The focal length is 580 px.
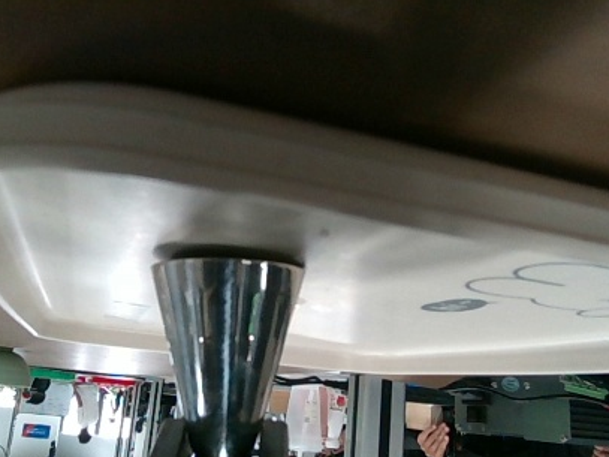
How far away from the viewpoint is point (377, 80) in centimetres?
7.0

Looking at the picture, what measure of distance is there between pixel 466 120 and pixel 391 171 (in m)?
0.012

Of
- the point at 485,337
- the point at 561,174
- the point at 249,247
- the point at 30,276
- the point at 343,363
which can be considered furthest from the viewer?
the point at 343,363

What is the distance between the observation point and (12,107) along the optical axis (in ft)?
0.224

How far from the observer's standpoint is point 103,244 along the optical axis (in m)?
0.138

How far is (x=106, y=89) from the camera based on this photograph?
0.225 ft

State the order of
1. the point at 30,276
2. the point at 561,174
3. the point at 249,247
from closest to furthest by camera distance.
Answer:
the point at 561,174, the point at 249,247, the point at 30,276

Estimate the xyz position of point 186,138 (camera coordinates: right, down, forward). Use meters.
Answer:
(-0.014, -0.010, 0.067)

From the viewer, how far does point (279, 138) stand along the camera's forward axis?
0.072m

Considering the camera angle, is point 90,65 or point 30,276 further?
point 30,276

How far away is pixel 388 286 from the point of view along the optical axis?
170mm

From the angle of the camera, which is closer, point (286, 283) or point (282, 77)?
point (282, 77)

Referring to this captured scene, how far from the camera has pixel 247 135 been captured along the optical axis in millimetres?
70

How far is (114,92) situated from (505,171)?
5.5 cm

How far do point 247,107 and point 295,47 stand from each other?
1.5 centimetres

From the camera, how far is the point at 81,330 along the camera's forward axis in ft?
1.066

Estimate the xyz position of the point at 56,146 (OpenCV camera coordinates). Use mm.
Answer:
(-29, -9, 65)

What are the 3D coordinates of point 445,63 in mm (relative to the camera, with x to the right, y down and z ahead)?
(15, -18, 66)

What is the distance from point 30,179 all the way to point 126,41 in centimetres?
4.1

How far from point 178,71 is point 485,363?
0.861ft

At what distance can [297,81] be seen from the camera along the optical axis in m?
0.071

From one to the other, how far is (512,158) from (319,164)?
3.3 cm

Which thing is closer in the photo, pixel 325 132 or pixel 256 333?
pixel 325 132
